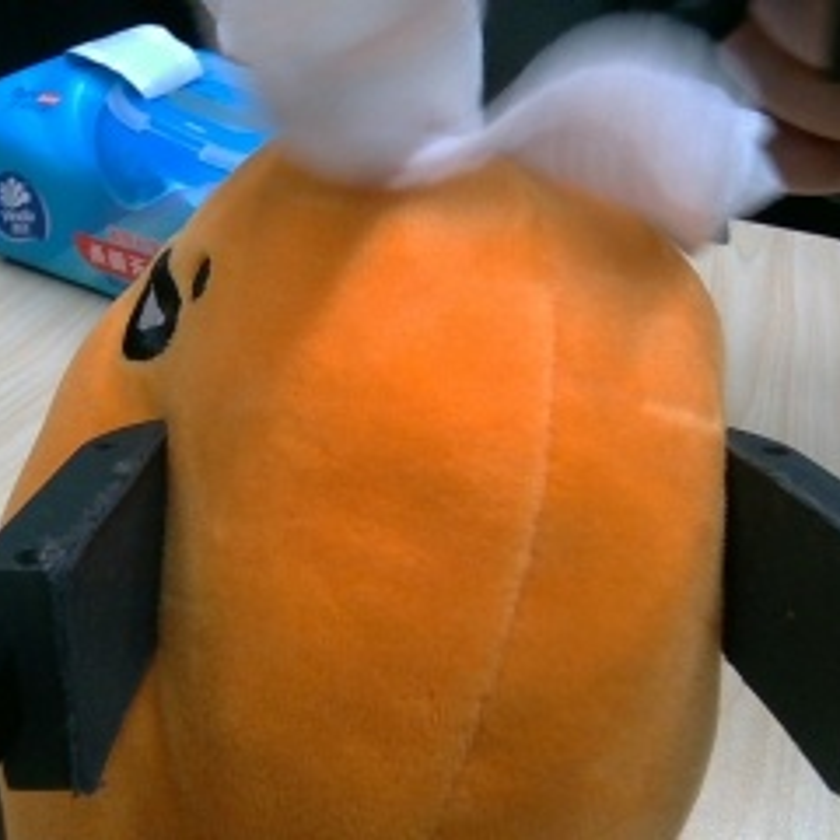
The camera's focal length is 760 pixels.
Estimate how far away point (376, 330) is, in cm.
7.3
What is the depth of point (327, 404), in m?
0.072
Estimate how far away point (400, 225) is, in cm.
7.7
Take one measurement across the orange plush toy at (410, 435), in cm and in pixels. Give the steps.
Real size ≈ 8.3 cm
Opposite edges: (57, 398), (719, 469)
Size in the image = √((719 − 57)² + (469 − 398)²) = 666 px
